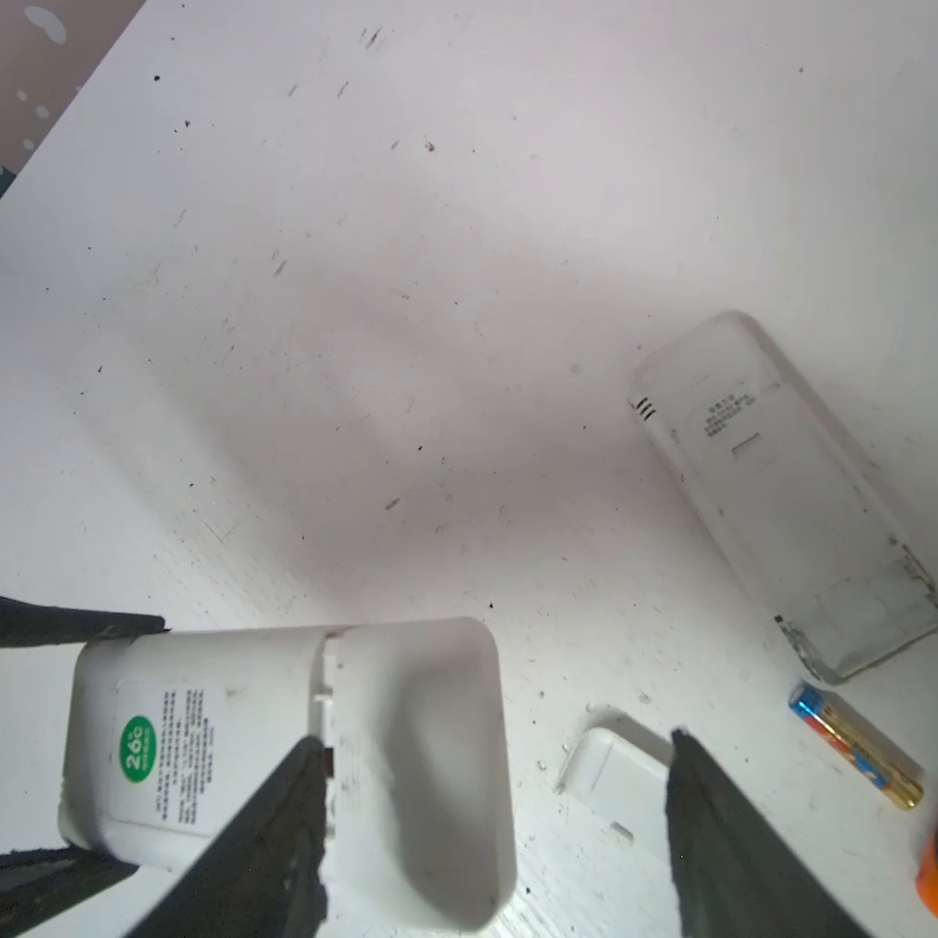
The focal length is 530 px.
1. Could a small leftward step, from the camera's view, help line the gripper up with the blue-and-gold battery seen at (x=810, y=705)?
No
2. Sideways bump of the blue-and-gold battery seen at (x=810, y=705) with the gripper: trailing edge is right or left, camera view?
Left
